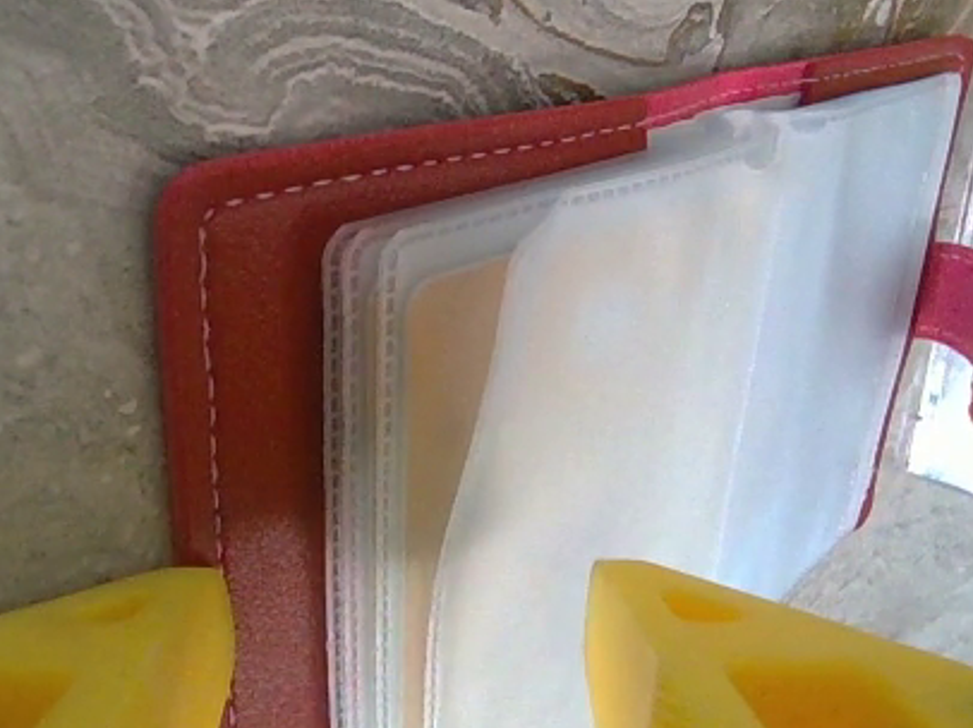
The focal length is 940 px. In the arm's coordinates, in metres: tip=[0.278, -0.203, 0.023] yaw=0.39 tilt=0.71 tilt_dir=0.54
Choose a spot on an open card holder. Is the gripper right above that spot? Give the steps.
Open card holder: at (243, 379)
Where the gripper would land: (376, 596)
Gap right in the picture ≈ -0.011 m
Gap up in the picture ≈ 0.026 m
Picture right, in the arm's axes = (cos(yaw), sin(yaw)) = (cos(0.39), sin(0.39)) = (0.925, 0.380)
Picture up, in the arm's axes = (-sin(yaw), cos(yaw)) = (-0.380, 0.925)
Move = gap right · picture right + gap up · picture up = -0.011 · (0.925, 0.380) + 0.026 · (-0.380, 0.925) = (-0.020, 0.020) m
New position = tip + move = (0.278, -0.203) + (-0.020, 0.020) = (0.258, -0.183) m
Distance to move = √((-0.020)² + 0.020²) = 0.028 m
Lined up (within 0.02 m)? 0.028 ≥ 0.02, so no
